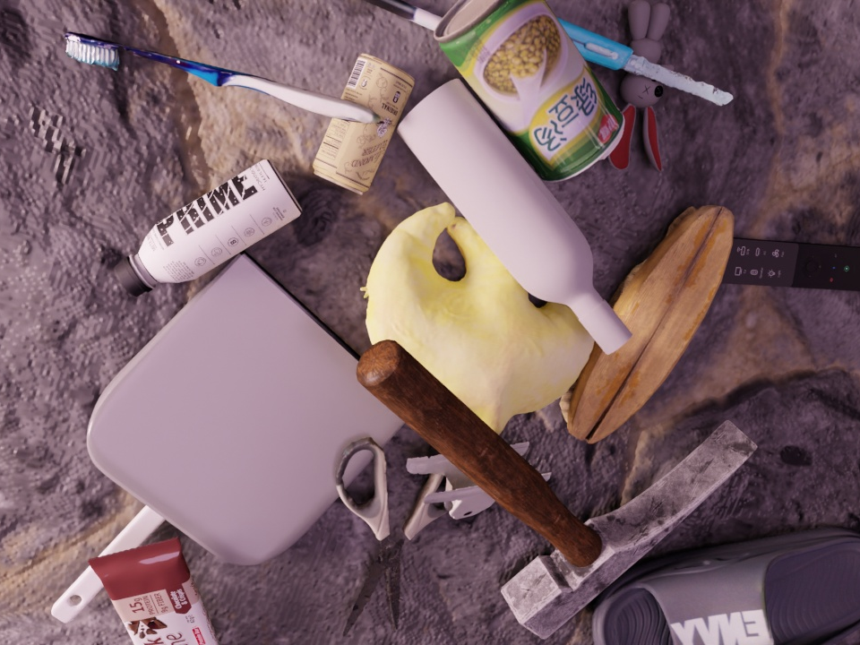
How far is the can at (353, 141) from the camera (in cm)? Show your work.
Edge pixels: (388, 63), (335, 184)
Real size ≈ 8.3 cm
Apparent size = √((388 - 335)² + (184 - 63)²) = 132 px
Focal length ≈ 820 px
Distance from the camera = focal length · real size / apparent size = 820 · 8.3 / 132 = 51.6 cm
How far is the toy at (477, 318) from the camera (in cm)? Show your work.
Edge pixels: (383, 242), (559, 398)
Real size ≈ 15.9 cm
Apparent size = √((559 - 383)² + (398 - 242)²) = 235 px
Distance from the camera = focal length · real size / apparent size = 820 · 15.9 / 235 = 55.5 cm
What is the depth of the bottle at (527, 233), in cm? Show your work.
Edge pixels: (423, 100), (622, 346)
Real size ≈ 20.3 cm
Apparent size = √((622 - 423)² + (346 - 100)²) = 316 px
Distance from the camera = focal length · real size / apparent size = 820 · 20.3 / 316 = 52.7 cm
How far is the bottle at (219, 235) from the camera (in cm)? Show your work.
Edge pixels: (120, 283), (285, 183)
Real size ≈ 11.9 cm
Apparent size = √((285 - 120)² + (283 - 183)²) = 193 px
Distance from the camera = focal length · real size / apparent size = 820 · 11.9 / 193 = 50.6 cm
